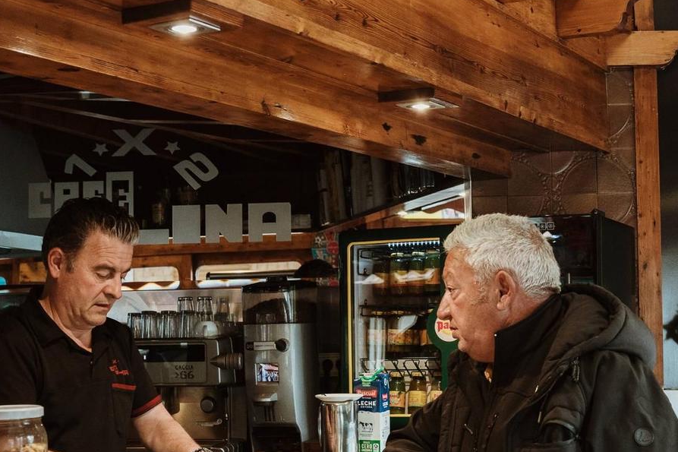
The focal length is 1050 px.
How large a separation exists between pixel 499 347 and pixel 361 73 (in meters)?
1.42

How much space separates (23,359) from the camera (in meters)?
3.03

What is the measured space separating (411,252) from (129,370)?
236cm

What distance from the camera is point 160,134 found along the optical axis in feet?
21.2

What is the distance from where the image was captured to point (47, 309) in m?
3.16

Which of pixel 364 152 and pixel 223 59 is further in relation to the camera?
pixel 364 152

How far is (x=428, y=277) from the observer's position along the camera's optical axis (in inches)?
211

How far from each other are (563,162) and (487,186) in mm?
379

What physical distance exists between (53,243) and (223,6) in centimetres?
95

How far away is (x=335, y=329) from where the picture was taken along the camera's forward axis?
5.89 meters

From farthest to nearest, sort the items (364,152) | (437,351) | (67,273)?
(437,351)
(364,152)
(67,273)

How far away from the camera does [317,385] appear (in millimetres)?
5784

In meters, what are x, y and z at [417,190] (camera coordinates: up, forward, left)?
(0.18, 5.35, -0.40)

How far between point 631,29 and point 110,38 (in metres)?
2.72

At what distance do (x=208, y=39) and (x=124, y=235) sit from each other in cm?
63

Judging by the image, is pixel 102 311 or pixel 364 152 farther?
pixel 364 152

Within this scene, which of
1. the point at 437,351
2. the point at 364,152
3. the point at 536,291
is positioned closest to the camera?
the point at 536,291

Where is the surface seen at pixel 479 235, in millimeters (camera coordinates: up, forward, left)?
(-22, 2339, -314)

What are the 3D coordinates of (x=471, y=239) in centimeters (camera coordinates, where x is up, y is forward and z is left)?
(-3, 235, -30)

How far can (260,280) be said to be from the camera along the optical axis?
630cm

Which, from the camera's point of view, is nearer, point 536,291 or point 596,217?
point 536,291

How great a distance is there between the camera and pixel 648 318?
4663mm

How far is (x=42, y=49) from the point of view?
268 centimetres
